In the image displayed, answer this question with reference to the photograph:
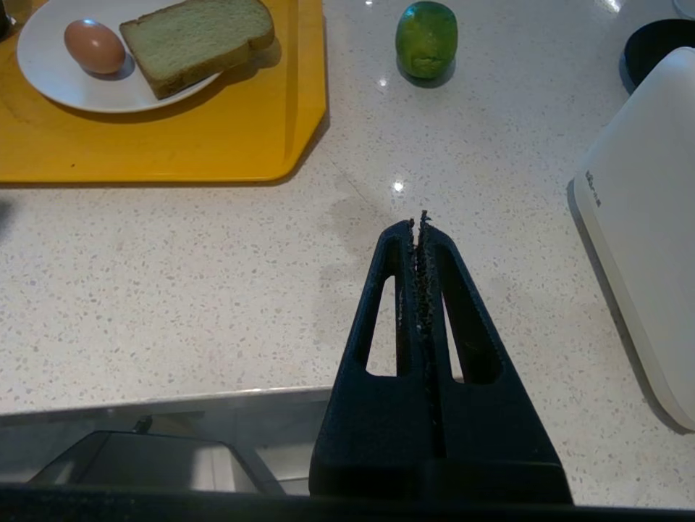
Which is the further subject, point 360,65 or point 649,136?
point 360,65

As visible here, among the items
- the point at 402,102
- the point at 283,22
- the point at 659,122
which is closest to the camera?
the point at 659,122

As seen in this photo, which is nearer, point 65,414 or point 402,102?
point 65,414

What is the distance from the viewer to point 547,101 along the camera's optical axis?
0.453m

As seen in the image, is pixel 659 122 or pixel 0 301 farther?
pixel 0 301

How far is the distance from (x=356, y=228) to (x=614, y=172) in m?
0.199

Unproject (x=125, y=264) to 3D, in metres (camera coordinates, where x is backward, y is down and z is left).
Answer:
(-0.361, 0.003, 0.167)

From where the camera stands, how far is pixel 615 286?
1.127ft

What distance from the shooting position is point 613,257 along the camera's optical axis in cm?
34.4

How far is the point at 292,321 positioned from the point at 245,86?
0.815 ft

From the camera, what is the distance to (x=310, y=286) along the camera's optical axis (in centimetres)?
35.3

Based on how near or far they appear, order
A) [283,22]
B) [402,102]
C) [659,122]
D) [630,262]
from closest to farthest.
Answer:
[659,122], [630,262], [402,102], [283,22]

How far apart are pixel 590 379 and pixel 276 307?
23.4cm

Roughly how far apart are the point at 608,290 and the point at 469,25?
1.095 feet

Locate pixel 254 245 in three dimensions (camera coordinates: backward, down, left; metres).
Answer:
(-0.369, -0.012, 0.072)

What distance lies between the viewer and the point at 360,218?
1.247 feet

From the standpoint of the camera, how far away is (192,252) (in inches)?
14.40

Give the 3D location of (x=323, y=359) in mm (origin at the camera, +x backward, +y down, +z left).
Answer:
(-331, 70, 17)

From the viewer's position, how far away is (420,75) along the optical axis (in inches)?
17.91

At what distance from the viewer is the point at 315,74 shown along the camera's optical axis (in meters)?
0.414

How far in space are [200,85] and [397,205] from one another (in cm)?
21.7

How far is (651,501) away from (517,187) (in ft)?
0.827

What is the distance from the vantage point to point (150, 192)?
0.393 m
